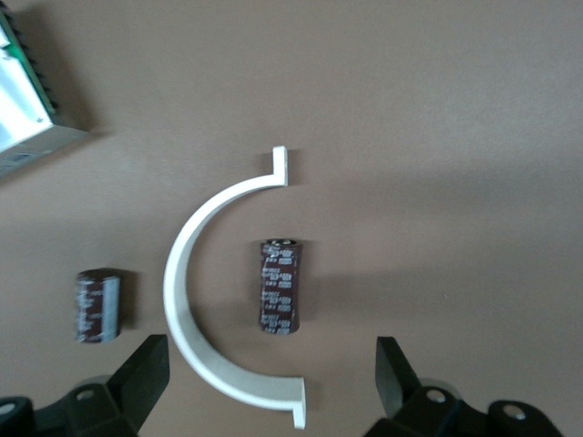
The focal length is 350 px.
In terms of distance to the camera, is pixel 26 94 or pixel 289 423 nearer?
pixel 26 94

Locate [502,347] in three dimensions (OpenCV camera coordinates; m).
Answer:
(0.158, 0.095, 0.266)

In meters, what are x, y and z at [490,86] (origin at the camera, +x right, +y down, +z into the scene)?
(0.136, -0.094, 0.242)

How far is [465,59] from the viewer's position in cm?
24.0

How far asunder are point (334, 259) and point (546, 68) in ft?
0.643

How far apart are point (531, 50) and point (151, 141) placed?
10.67 inches

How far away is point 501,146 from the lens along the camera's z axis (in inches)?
9.72

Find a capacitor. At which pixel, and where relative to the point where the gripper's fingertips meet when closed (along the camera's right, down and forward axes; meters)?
[280,286], offset (0.001, -0.020, 0.072)

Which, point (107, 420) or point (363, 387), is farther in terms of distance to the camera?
point (363, 387)

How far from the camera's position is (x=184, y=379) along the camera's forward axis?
0.275 meters

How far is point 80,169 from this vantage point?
0.840 feet

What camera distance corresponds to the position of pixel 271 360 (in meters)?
0.272

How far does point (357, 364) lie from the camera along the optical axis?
0.270 metres

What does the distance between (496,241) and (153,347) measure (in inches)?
9.34

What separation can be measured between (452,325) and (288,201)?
0.507 ft

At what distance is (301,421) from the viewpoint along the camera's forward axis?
9.94 inches

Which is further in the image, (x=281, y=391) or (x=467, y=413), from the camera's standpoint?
(x=281, y=391)

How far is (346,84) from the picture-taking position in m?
0.244
